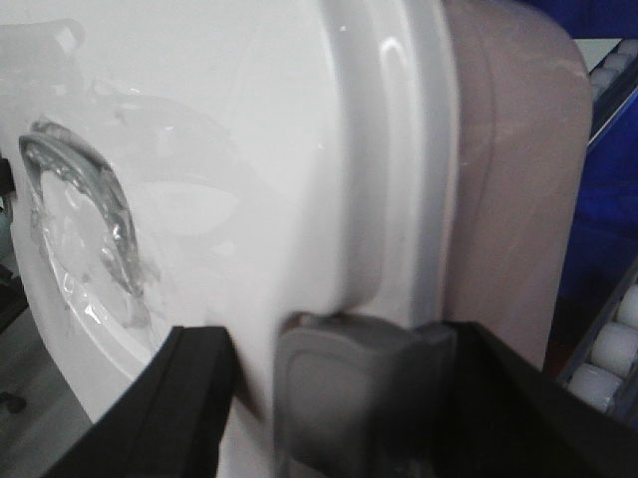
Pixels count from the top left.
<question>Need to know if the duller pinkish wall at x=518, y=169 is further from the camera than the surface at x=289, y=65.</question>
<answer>yes</answer>
